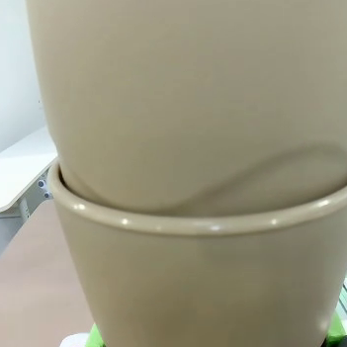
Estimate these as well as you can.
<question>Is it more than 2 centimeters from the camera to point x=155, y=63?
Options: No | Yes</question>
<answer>Yes</answer>
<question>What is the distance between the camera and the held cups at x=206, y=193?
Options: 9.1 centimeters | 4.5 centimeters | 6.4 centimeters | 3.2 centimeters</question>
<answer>6.4 centimeters</answer>
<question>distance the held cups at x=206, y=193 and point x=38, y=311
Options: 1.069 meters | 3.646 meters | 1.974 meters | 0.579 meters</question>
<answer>0.579 meters</answer>
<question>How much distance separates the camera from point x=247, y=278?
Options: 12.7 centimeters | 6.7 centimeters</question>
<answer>6.7 centimeters</answer>
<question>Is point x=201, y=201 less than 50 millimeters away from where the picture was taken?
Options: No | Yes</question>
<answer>No</answer>
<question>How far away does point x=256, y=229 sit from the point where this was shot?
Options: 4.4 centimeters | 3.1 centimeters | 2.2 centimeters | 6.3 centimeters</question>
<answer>6.3 centimeters</answer>
